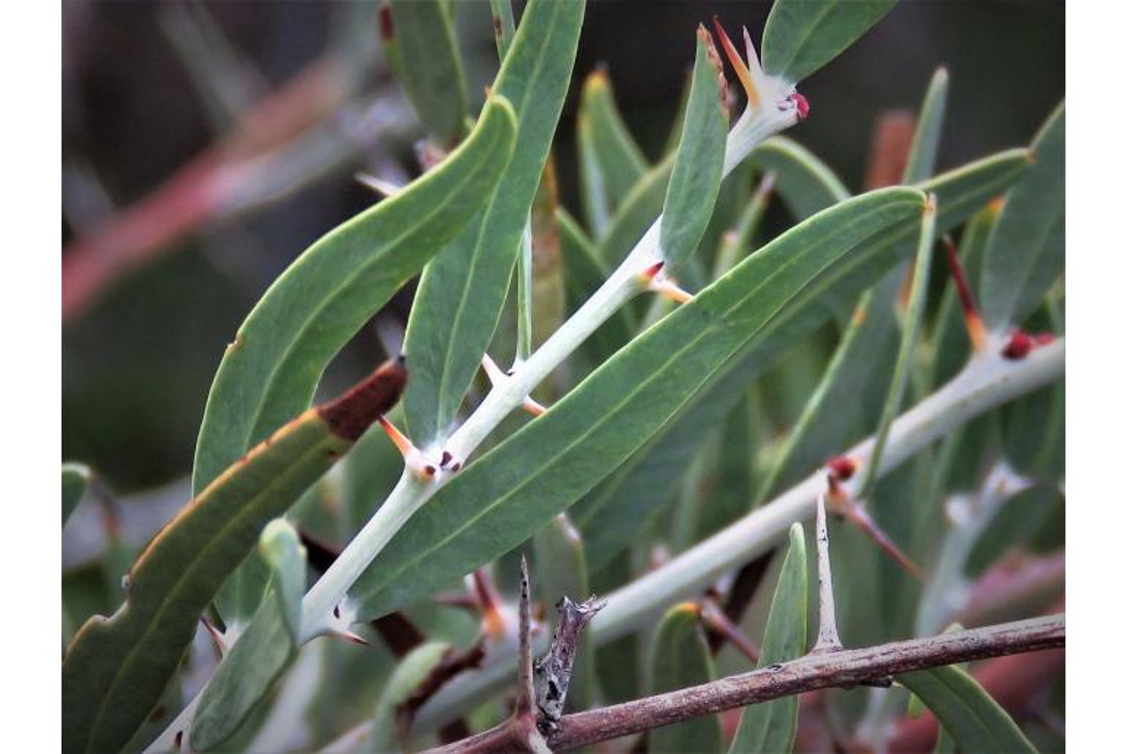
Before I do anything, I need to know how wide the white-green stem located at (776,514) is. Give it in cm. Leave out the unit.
0.3
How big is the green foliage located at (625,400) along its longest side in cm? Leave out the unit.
5.0
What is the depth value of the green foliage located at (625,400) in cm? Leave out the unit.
13.6
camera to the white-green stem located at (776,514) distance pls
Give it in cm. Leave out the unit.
17.3
